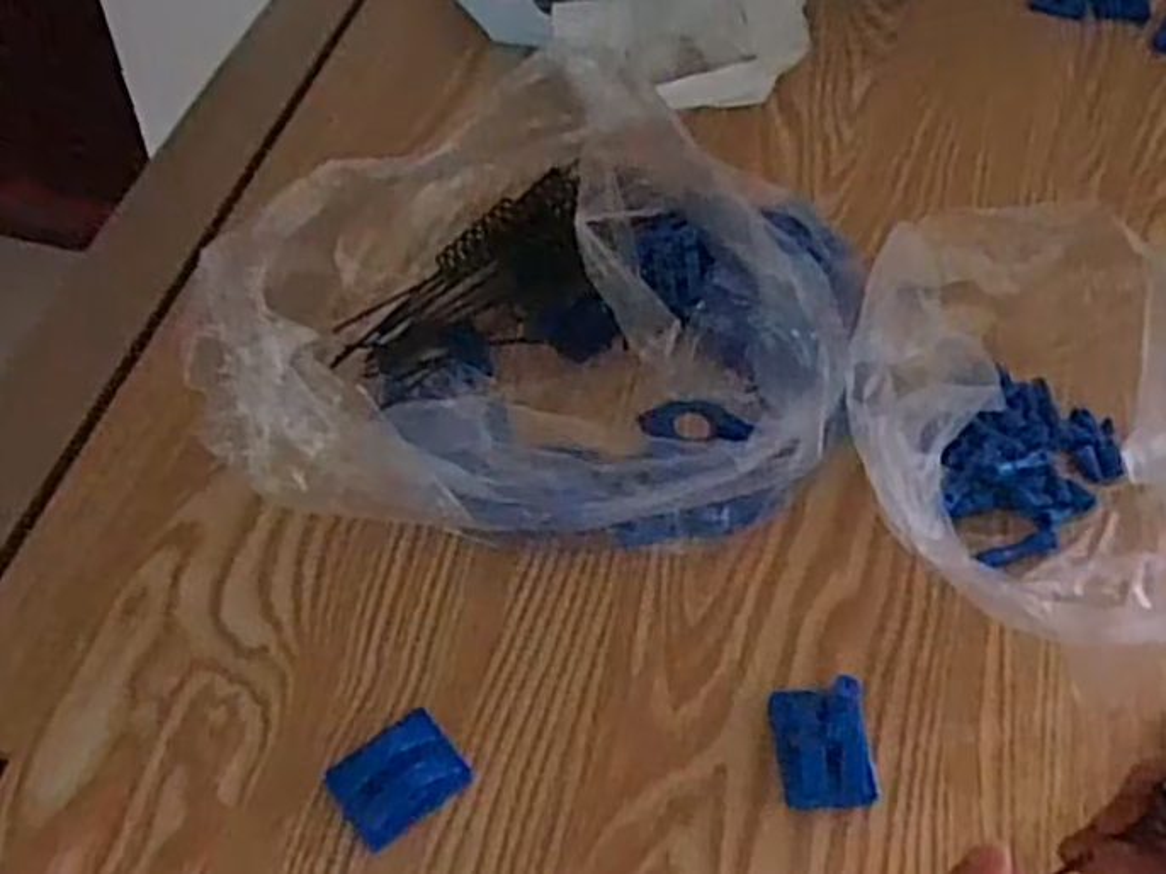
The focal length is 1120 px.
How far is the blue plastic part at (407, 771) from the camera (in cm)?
40.5
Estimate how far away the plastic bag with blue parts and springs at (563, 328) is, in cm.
48.0
